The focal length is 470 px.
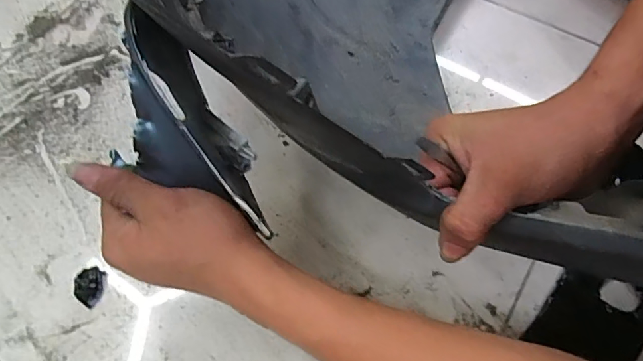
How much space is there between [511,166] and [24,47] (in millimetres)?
567

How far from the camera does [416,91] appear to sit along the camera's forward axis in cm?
44.7

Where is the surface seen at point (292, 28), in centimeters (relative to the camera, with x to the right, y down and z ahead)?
(-2.9, -15.3, 47.0)

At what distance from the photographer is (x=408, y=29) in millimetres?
493

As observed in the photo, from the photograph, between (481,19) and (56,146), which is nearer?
(56,146)

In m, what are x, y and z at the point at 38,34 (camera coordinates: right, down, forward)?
(-0.336, -0.174, 0.558)

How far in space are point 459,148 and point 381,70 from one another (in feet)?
0.712

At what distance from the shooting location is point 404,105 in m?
0.439

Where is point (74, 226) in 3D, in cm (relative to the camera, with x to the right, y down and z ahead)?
(-23.9, 4.5, 45.3)

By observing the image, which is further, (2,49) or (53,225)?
(2,49)

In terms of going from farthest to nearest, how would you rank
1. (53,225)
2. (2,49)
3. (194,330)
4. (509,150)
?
(2,49), (53,225), (194,330), (509,150)

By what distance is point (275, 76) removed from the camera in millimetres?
217

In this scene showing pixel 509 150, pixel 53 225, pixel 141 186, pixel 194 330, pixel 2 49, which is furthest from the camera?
pixel 2 49

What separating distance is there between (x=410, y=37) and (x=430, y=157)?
0.251 meters

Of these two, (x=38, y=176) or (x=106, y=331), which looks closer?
(x=106, y=331)

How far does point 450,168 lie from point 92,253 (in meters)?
0.344

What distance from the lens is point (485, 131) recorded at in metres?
0.265

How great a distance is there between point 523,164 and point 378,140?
18.7cm

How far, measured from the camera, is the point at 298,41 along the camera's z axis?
465mm

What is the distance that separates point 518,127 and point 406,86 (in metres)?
0.204

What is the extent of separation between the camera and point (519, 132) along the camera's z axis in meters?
0.256

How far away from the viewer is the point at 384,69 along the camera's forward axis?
1.531 feet

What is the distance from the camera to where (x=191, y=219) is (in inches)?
10.67
